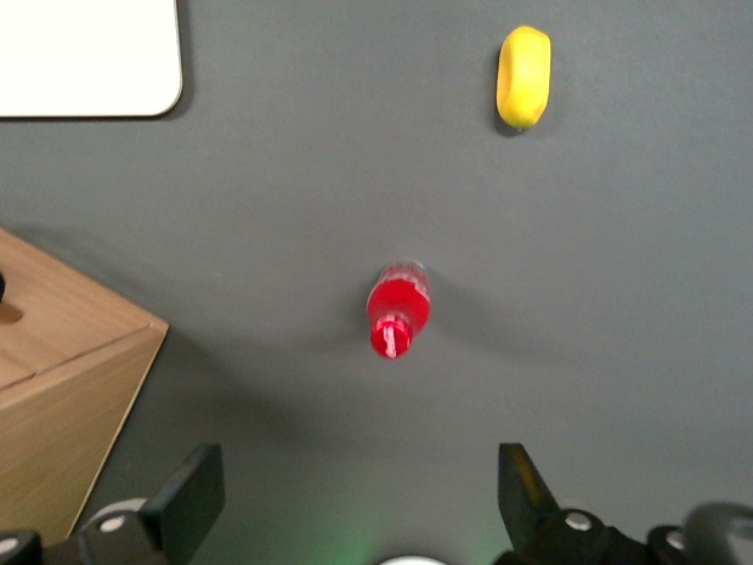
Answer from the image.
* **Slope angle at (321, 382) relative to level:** 0 degrees
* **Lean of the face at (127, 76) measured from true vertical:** 88 degrees
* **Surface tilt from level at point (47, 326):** 89 degrees
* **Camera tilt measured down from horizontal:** 78 degrees
